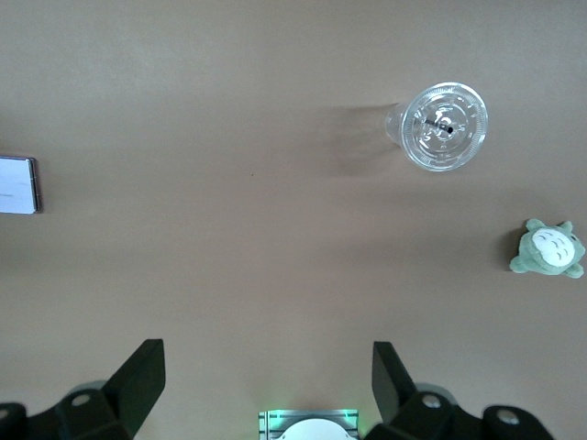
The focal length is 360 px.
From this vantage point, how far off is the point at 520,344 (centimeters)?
66.3
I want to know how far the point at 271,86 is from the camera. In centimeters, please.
51.4
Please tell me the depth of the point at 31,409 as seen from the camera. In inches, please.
26.4
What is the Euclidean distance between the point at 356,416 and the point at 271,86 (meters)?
0.635
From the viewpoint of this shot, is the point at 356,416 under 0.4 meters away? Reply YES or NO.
NO.
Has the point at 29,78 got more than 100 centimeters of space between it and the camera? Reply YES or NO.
NO.
